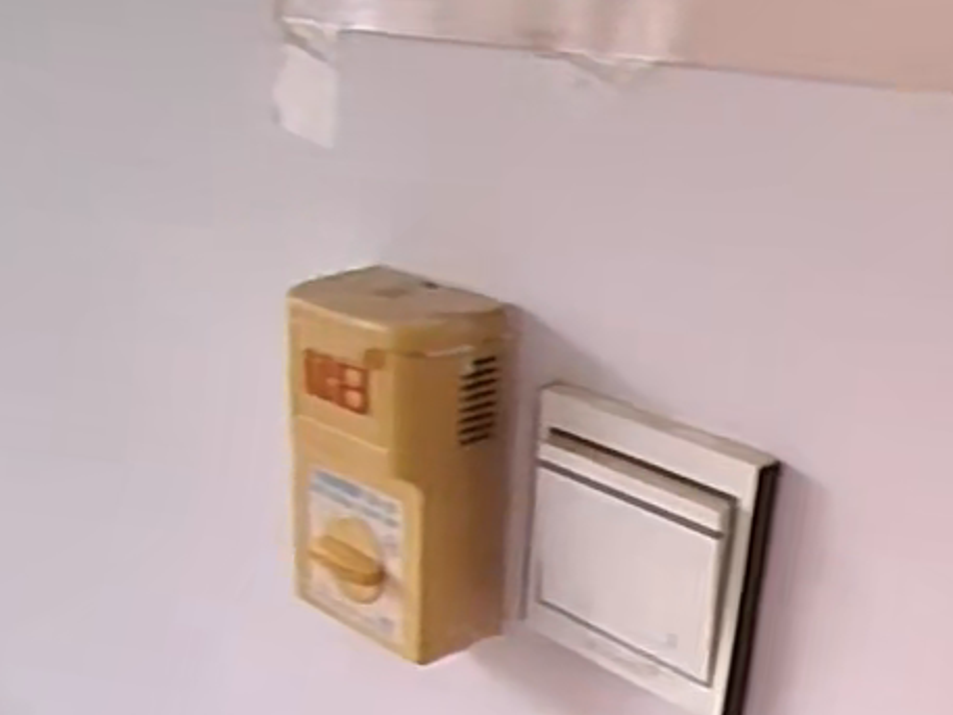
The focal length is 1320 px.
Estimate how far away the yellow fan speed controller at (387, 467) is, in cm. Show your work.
Endpoints: (400, 271), (400, 659)
Physical span ~ 13.7 cm
Apparent span = 659 - 271 = 388 px
Depth = focal length * physical span / apparent span = 1320 * 13.7 / 388 = 46.6 cm
